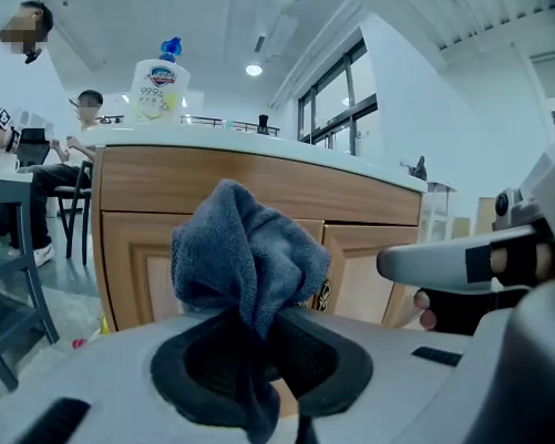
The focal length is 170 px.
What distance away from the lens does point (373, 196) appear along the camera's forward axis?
0.26 meters

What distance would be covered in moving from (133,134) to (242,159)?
0.414ft

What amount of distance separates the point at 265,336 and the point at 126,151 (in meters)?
0.21

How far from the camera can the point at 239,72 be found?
4183 mm

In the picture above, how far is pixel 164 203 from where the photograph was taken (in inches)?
6.01

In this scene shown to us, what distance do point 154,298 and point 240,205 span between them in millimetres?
180

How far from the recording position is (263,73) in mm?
4368

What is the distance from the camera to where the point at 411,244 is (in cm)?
32.2

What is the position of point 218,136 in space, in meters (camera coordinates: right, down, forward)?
(-0.063, -0.095, 0.165)

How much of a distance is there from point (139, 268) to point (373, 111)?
13.763 ft

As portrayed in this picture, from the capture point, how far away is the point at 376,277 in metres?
0.30

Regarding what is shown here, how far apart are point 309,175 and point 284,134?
6.19m

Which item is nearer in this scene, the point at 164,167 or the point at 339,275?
the point at 164,167

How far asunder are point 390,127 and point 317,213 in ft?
10.46

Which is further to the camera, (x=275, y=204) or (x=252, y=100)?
(x=252, y=100)

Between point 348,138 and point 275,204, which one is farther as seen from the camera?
point 348,138

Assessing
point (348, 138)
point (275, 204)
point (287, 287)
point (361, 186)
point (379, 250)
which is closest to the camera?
point (287, 287)

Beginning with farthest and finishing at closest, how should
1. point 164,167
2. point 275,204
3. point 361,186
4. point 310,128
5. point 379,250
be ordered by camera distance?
point 310,128 → point 379,250 → point 361,186 → point 275,204 → point 164,167

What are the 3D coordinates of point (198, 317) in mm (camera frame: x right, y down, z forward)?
(-38, 47, 70)

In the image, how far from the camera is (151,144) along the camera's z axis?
5.46 inches

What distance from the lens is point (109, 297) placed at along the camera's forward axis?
133mm

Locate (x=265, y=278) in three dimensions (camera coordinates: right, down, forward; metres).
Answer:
(-0.007, 0.032, 0.092)

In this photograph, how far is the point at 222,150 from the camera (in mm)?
170
